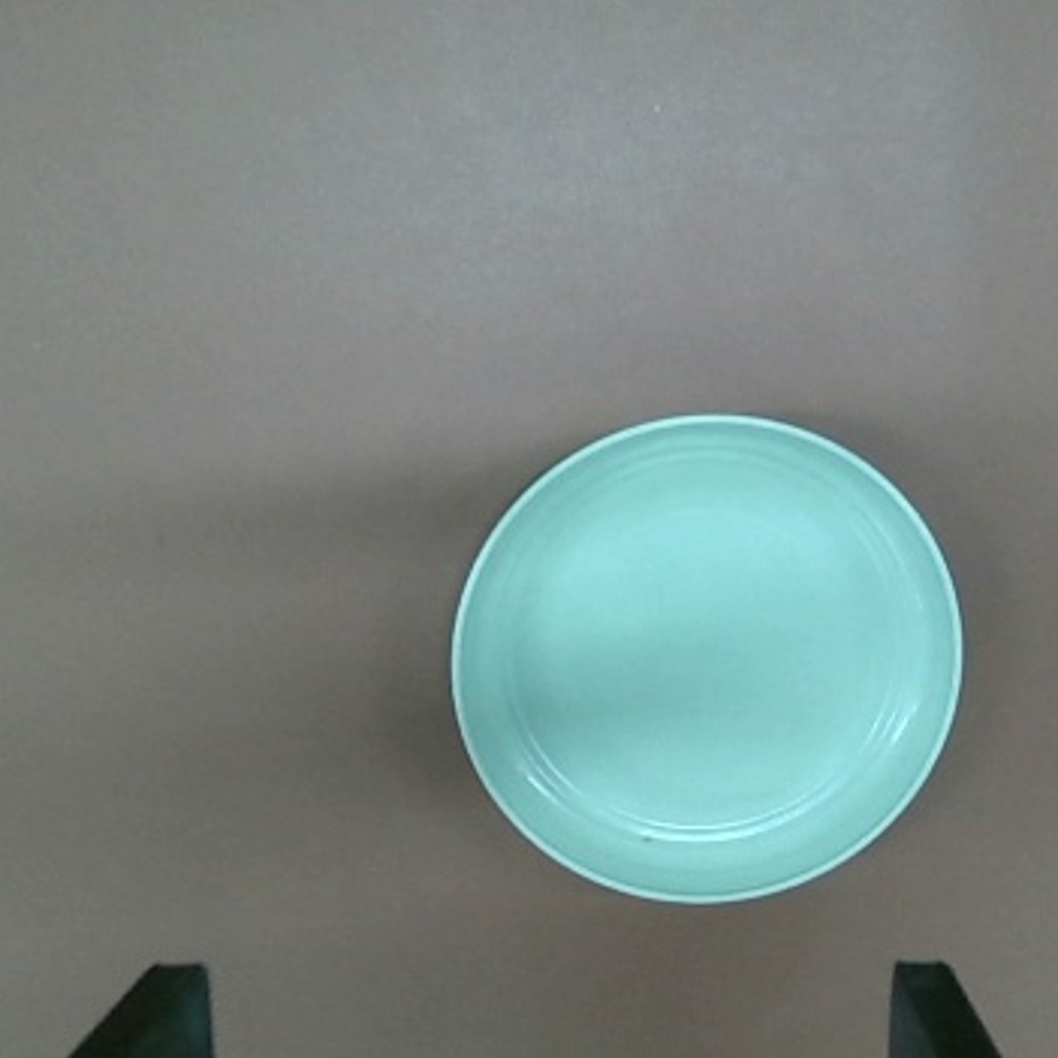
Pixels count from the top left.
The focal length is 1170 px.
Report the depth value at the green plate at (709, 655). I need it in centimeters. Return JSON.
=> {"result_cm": 47.2}
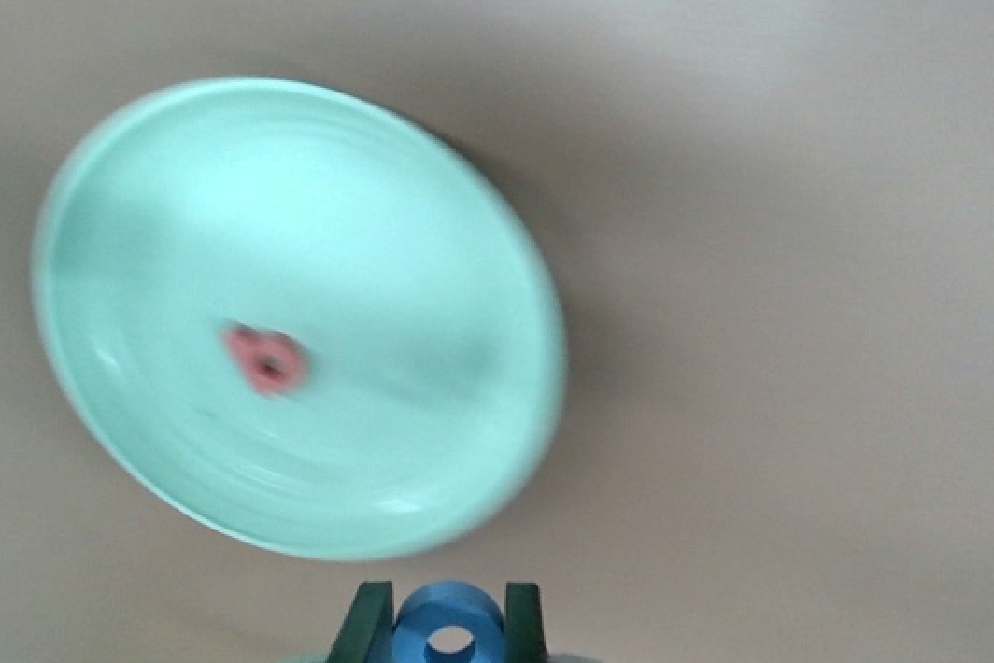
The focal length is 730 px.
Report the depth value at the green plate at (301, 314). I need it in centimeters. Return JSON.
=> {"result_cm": 29.4}
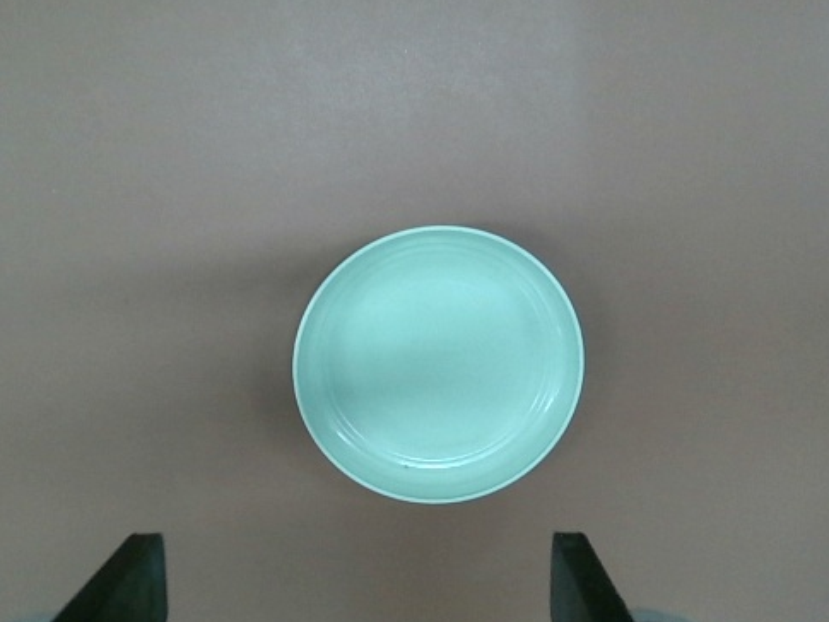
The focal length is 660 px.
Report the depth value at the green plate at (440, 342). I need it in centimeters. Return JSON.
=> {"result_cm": 46.7}
